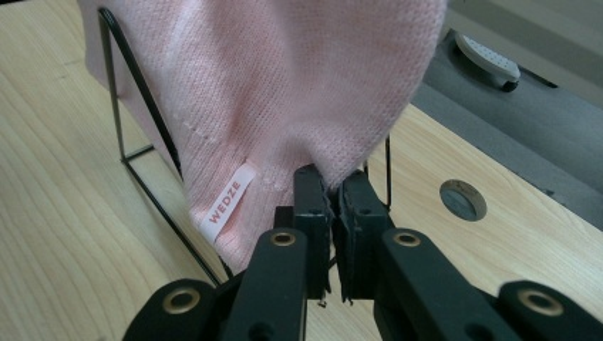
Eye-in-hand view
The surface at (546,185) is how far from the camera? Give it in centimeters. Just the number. 118.5
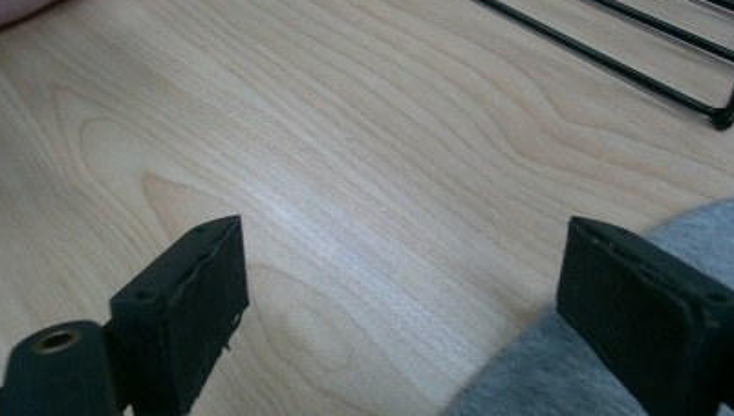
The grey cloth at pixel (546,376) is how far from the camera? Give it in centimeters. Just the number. 10.4
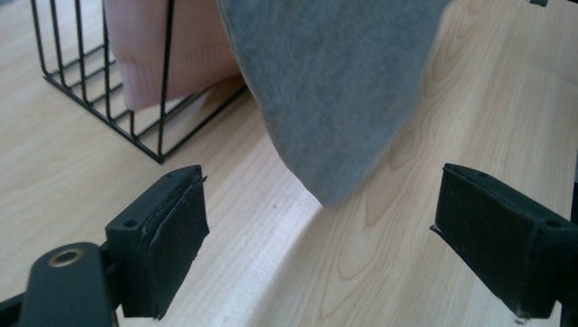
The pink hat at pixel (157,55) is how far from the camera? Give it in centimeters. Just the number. 19.6
